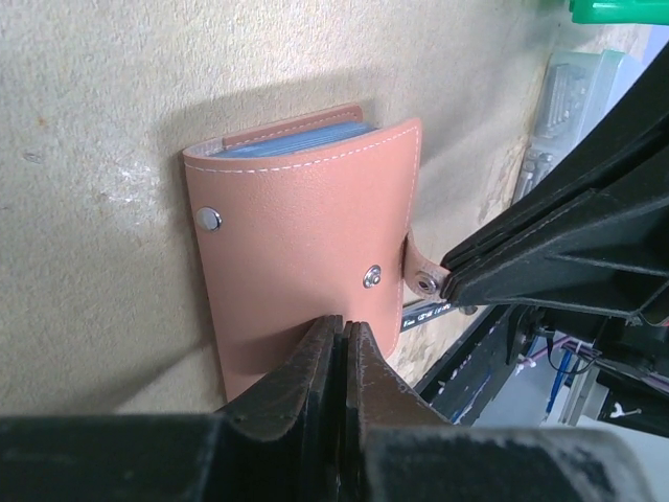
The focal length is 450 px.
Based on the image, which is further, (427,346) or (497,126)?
(427,346)

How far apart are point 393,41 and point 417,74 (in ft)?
0.076

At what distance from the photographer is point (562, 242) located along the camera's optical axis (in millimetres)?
148

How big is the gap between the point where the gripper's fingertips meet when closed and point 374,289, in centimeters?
2.0

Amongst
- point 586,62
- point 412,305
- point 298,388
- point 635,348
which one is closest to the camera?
point 298,388

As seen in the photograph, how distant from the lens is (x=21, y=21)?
85 mm

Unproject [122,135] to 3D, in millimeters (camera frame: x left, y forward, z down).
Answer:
(47, 104, -26)

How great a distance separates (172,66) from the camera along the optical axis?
0.353 ft

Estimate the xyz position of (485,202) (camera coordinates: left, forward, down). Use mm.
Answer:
(-100, 291, -32)

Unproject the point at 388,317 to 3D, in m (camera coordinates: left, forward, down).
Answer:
(-0.021, 0.177, 0.026)

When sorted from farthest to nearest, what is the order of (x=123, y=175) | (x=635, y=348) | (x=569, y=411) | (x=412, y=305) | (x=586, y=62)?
(x=569, y=411)
(x=635, y=348)
(x=586, y=62)
(x=412, y=305)
(x=123, y=175)

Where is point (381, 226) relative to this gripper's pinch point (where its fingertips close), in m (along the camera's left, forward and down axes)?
(-0.012, 0.002, -0.033)

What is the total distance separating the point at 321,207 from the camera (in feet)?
0.414

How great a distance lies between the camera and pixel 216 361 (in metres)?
0.152

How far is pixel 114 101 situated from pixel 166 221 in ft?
0.103

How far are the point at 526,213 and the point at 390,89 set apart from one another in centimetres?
7.0

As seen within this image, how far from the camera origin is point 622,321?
434 mm

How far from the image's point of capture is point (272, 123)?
13.3 cm

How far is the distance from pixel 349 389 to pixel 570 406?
162.1 centimetres

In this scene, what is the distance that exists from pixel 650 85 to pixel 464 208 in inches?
5.27

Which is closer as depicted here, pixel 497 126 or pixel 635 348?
pixel 497 126

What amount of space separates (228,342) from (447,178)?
0.494 feet

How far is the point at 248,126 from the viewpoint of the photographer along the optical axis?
12.9 centimetres

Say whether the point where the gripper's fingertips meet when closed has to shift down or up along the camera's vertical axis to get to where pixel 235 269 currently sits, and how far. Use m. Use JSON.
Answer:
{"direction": "up", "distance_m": 0.020}

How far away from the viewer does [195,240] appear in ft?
0.422

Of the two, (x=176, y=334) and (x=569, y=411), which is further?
(x=569, y=411)

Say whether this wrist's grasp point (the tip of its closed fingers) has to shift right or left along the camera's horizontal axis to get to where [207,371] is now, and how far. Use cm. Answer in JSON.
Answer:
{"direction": "left", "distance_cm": 4.4}
